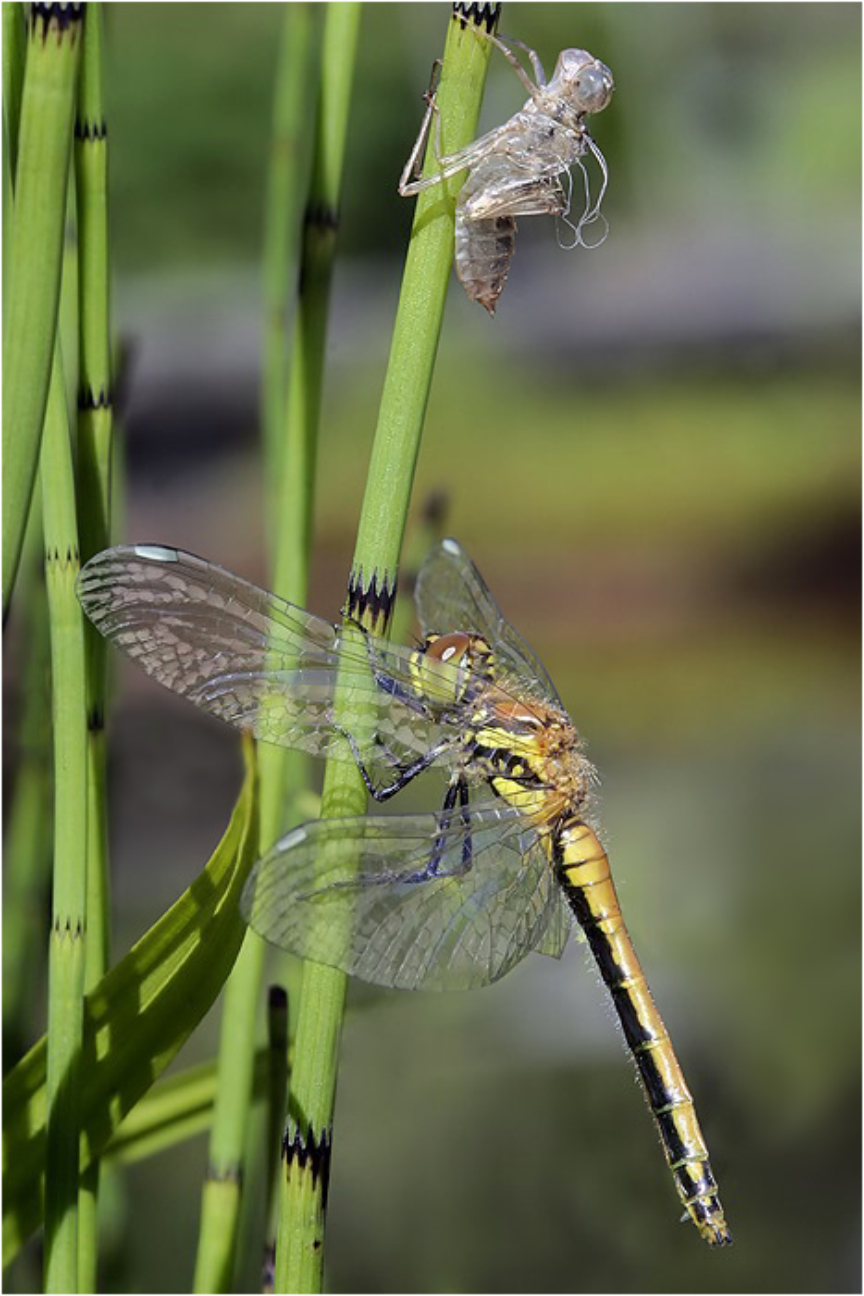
1. From where this photo was taken, how far away is the dragonfly near (400,734)? Use a full sentence.
The dragonfly near (400,734) is at a depth of 0.094 m.
